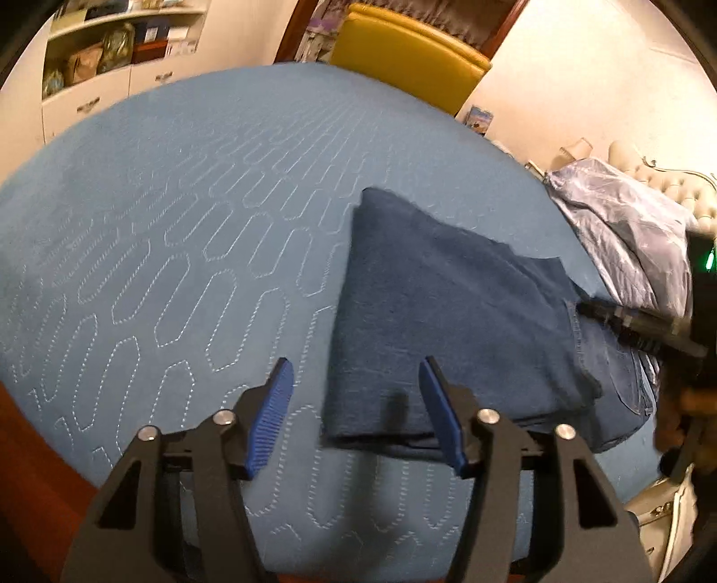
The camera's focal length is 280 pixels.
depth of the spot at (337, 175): 0.312 meters
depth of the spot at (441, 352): 0.180 meters
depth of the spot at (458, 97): 1.243 meters
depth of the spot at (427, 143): 0.628 meters
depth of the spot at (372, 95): 0.833 meters
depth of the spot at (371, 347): 0.164 meters
